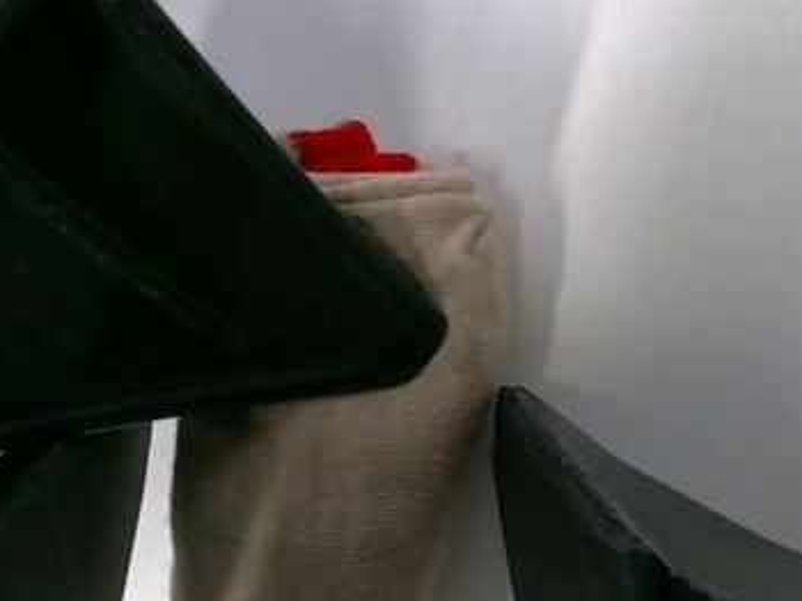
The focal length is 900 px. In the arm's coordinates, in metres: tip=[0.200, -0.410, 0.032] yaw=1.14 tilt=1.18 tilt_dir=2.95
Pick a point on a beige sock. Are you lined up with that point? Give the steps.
Beige sock: at (310, 508)
Where the gripper would land if lowered vertically: (320, 403)
Offset right in the image ≈ 0.005 m
Offset up in the image ≈ -0.016 m
Image right, in the arm's axes = (cos(yaw), sin(yaw)) = (cos(1.14), sin(1.14)) = (0.418, 0.909)
Image up, in the arm's axes = (-sin(yaw), cos(yaw)) = (-0.909, 0.418)
Move = offset right × image right + offset up × image up = 0.005 × (0.418, 0.909) + (-0.016) × (-0.909, 0.418) = (0.017, -0.002) m
Goal = tip + move = (0.200, -0.410) + (0.017, -0.002) = (0.217, -0.412) m
Length of the move = √(0.017² + (-0.002)²) = 0.017 m
Lined up (within 0.02 m)? 0.017 < 0.02, so yes
